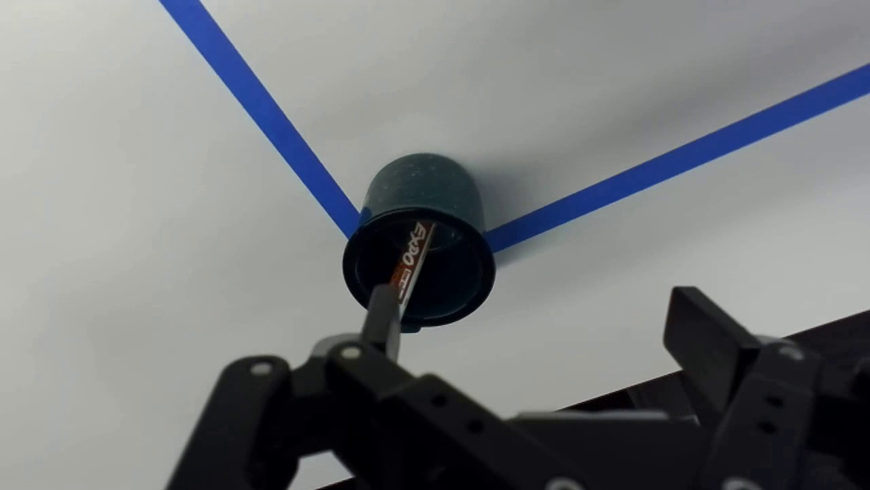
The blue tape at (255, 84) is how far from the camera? It's 35.8 cm away.
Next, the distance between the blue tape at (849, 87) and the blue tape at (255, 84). It's about 42.1 cm.
